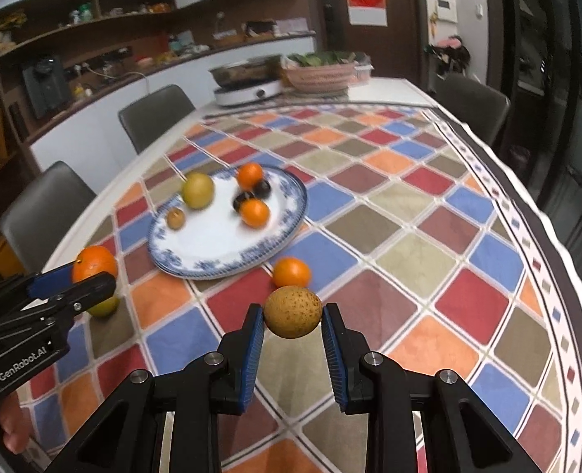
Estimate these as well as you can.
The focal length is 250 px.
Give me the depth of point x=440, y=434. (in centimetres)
4.4 cm
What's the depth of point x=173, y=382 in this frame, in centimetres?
6.7 cm
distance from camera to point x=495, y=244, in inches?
9.0 in
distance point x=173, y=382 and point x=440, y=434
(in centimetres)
8.3 cm
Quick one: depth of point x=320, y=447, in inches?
5.1 in
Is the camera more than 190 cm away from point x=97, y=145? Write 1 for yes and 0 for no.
0
